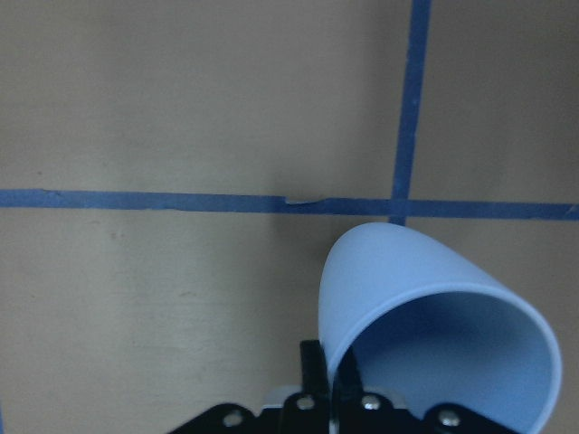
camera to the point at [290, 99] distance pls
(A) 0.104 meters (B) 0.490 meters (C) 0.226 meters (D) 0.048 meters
C
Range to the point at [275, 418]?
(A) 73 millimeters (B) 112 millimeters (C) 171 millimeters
B
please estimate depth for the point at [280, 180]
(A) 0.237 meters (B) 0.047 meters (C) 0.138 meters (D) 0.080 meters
A
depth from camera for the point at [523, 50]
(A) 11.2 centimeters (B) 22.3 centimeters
B
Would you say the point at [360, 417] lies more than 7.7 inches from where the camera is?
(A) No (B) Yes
A
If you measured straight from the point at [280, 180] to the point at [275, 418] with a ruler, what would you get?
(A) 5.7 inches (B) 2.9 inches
A
